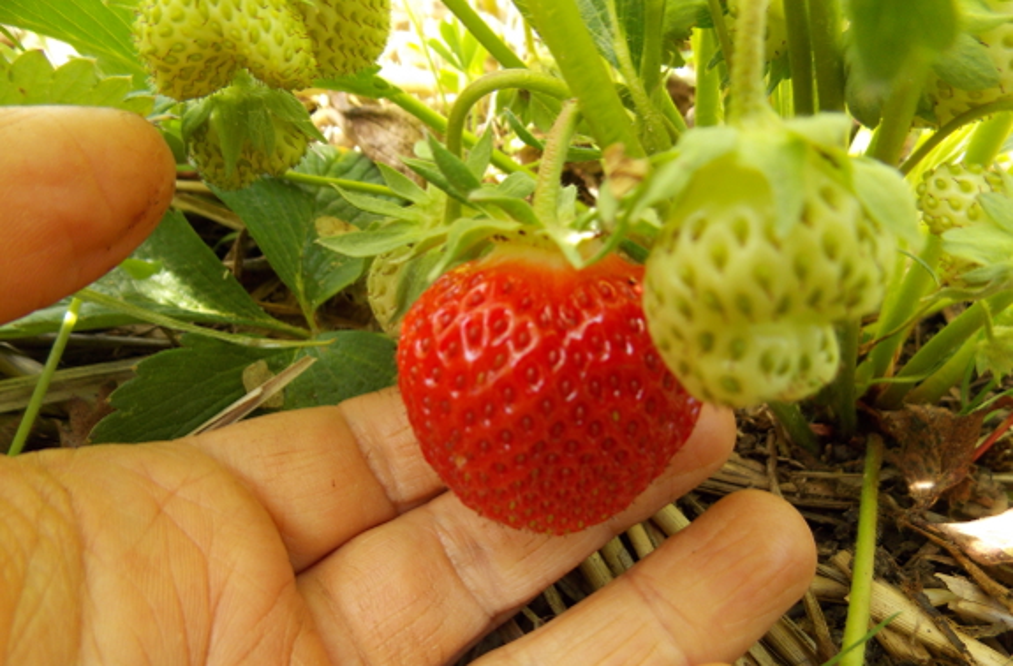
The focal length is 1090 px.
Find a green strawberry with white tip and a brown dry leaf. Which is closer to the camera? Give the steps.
Green strawberry with white tip: at (768, 256), depth: about 12.3 cm
Brown dry leaf: at (931, 448), depth: about 20.8 cm
Compare the depths: 12.3 < 20.8
Answer: green strawberry with white tip
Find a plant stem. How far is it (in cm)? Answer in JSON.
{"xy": [899, 314], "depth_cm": 20.8}
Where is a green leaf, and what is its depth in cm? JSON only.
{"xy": [219, 381], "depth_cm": 22.7}
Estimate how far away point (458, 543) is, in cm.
20.9
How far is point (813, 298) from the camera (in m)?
0.125
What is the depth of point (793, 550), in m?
0.188
